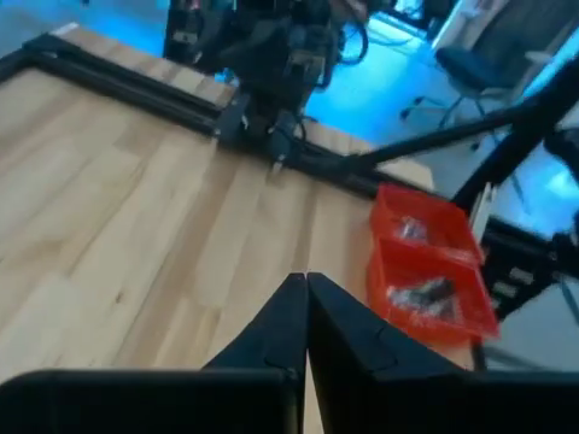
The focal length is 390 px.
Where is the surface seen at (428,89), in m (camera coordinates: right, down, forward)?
(1.250, -1.145, 3.559)

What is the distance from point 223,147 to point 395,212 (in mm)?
288

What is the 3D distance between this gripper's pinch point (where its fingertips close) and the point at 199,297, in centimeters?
33.5

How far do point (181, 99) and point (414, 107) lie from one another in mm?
2879

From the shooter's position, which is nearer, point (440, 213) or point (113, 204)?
point (113, 204)

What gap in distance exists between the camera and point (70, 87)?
589mm

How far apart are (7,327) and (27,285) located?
4.4cm

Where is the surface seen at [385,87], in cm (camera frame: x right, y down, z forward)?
(79.7, -108.2, 329.5)

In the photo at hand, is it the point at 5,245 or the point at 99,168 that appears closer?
the point at 5,245

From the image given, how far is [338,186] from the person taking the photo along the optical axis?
0.657 meters

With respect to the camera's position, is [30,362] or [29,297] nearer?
[30,362]

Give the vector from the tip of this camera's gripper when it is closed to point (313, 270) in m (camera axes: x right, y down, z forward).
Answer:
(0.024, 0.049, 0.399)

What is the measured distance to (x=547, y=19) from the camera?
8.921 ft

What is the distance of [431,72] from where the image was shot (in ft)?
12.687

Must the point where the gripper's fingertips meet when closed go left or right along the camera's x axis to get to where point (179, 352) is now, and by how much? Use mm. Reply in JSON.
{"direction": "left", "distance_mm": 113}

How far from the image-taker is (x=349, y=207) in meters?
0.632

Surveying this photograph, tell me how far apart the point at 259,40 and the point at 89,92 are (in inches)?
14.63

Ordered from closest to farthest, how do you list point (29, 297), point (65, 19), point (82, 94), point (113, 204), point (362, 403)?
1. point (362, 403)
2. point (29, 297)
3. point (113, 204)
4. point (82, 94)
5. point (65, 19)

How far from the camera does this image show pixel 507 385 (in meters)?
0.035

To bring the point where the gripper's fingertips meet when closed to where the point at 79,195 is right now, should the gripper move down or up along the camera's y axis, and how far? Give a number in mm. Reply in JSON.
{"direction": "up", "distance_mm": 45}

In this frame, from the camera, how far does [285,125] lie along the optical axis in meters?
0.615

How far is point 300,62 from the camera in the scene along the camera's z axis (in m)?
0.387

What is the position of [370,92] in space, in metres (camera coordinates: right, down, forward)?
(0.643, -0.990, 3.129)

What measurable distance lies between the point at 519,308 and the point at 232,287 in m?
0.631

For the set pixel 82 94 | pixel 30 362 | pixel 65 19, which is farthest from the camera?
pixel 65 19

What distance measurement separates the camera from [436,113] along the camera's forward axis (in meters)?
3.312

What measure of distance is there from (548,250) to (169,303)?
67.5cm
